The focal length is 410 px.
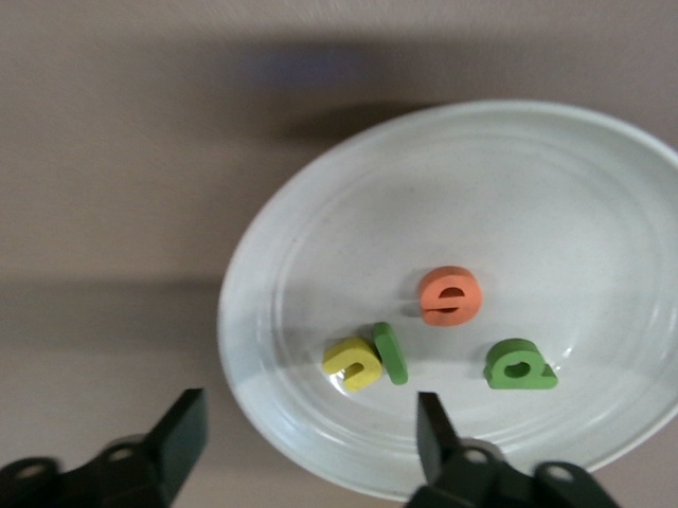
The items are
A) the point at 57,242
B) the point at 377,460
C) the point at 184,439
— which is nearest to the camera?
the point at 184,439

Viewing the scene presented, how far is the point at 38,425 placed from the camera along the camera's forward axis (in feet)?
0.76

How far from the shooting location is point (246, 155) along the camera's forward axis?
155mm

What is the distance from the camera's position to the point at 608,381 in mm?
188

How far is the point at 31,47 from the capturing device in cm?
14.0

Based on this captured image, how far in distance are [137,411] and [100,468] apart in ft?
0.44

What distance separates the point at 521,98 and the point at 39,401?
27.7cm

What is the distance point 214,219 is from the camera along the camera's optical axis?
16.8cm

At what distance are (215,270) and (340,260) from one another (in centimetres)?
5.6

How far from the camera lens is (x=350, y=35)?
13.6 centimetres

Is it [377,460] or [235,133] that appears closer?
[235,133]

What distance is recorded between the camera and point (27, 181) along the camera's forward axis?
6.42 inches

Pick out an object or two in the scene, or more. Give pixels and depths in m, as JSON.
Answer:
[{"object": "beige plate", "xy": [319, 266], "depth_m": 0.171}]

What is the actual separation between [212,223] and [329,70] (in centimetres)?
7.6

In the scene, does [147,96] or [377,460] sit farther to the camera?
[377,460]

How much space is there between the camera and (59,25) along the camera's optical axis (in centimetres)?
13.7

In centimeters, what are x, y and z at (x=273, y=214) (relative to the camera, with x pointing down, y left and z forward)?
(-1.4, 2.3, 14.0)

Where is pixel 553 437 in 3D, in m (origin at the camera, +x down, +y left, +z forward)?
(0.091, -0.106, 0.202)
